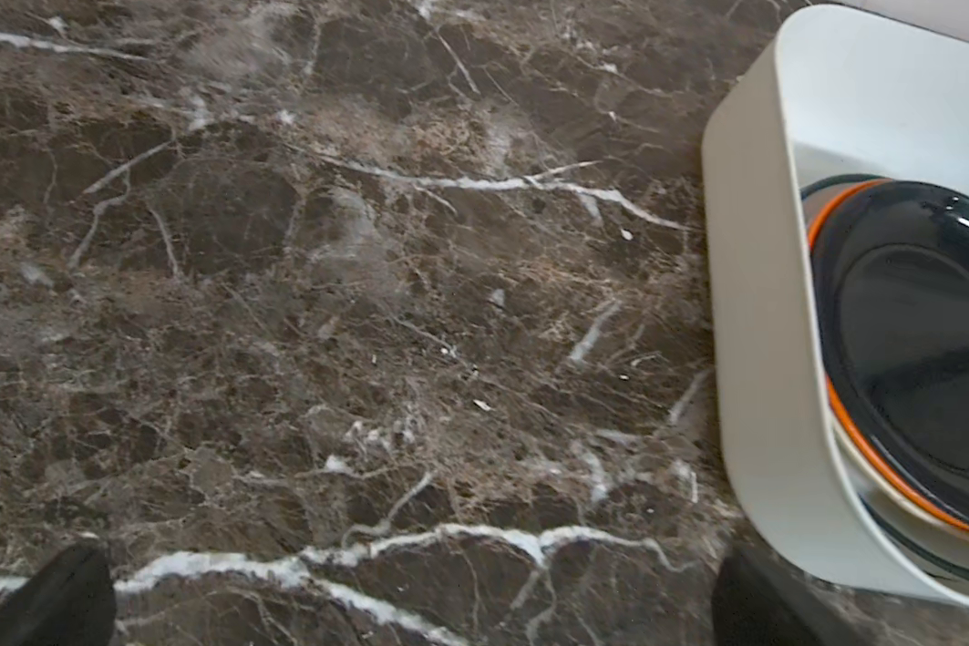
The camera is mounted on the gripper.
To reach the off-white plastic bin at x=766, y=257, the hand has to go right.
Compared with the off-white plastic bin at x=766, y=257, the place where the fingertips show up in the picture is lower.
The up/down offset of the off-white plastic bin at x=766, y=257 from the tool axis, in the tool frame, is 0.040 m down.
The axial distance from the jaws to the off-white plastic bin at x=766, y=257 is 0.172 m.
